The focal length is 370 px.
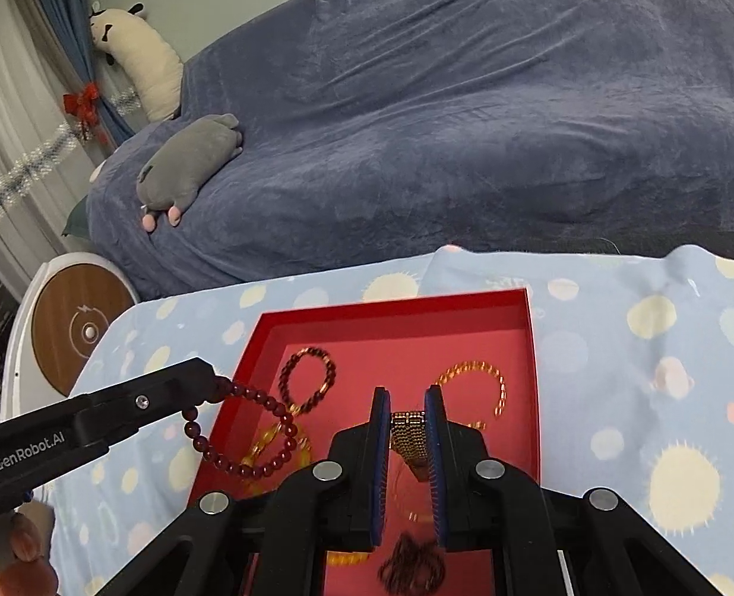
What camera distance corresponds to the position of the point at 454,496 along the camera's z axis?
0.07m

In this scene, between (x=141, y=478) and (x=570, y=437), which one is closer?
(x=570, y=437)

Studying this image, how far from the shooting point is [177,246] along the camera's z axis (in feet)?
3.31

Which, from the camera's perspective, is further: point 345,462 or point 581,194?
point 581,194

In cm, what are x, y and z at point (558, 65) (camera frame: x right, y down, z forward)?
(49.4, -63.9, 74.9)

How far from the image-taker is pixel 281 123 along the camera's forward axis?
117.0cm

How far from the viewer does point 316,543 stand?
5.9cm

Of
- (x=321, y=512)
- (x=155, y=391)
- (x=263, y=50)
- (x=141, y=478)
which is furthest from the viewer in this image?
(x=263, y=50)

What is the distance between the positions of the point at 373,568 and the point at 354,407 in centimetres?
13.3

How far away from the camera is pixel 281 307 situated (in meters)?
0.43

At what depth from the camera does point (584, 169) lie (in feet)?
2.04

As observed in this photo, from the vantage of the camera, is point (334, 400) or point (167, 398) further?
point (334, 400)

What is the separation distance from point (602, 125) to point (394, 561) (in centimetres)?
81.8

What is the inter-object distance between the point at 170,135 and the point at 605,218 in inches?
59.70

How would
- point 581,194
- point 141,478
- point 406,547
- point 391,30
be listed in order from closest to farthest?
point 406,547 < point 141,478 < point 581,194 < point 391,30

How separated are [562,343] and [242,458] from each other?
11.33 inches

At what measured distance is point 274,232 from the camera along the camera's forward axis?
2.948ft

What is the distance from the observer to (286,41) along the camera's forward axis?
1095 millimetres

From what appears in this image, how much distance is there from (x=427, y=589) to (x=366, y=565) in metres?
0.04

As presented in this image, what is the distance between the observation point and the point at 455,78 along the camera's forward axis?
880 mm

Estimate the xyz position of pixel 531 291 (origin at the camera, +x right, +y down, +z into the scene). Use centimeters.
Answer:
(15.0, -0.7, 31.3)

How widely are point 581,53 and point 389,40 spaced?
1.852 ft

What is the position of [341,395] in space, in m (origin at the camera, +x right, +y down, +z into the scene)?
(-0.022, 0.083, 0.308)
